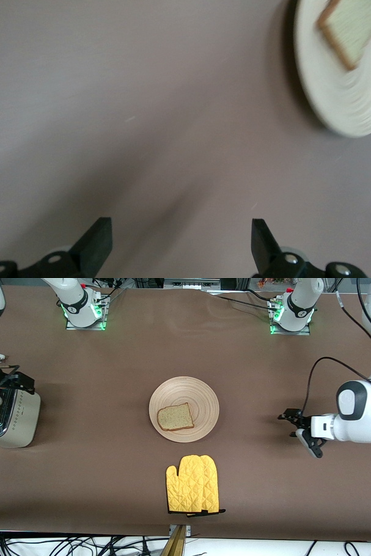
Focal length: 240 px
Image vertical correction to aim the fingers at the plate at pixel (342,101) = up
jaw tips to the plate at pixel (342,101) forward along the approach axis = 23.7 centimetres
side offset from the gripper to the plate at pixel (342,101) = right 25.1 centimetres
